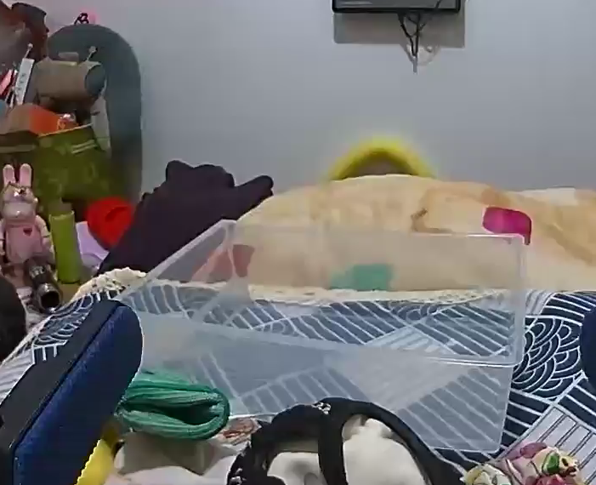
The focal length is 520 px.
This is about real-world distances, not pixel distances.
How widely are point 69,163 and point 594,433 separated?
1.728 metres

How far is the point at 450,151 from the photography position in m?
1.634

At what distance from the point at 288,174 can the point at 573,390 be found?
63.06 inches

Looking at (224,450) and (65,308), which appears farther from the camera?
(65,308)

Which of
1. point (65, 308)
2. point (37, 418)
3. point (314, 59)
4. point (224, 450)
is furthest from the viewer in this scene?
point (314, 59)

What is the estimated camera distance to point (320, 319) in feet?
1.456

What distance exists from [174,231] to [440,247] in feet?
2.027

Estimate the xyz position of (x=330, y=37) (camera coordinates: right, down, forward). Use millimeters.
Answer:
(98, -661, 1619)

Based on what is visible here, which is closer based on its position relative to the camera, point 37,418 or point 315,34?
point 37,418

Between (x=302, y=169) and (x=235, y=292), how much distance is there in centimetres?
137.8

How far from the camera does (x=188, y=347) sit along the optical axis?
0.316m

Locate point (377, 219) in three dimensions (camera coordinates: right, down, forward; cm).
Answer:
(13.3, -3.9, 87.4)

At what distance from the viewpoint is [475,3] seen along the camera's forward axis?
1.434 meters

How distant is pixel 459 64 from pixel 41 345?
1465 millimetres

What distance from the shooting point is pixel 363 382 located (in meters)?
0.278

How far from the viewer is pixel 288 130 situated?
1782 mm

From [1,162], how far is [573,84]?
6.281ft

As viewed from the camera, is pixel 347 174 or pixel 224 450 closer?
pixel 224 450

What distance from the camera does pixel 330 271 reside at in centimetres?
45.1

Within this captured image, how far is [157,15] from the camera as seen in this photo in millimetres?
1778

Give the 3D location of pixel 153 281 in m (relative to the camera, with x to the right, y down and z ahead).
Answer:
(-0.105, 0.030, 0.374)

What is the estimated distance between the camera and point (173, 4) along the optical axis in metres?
1.744

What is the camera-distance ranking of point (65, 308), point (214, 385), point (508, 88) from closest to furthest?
1. point (214, 385)
2. point (65, 308)
3. point (508, 88)
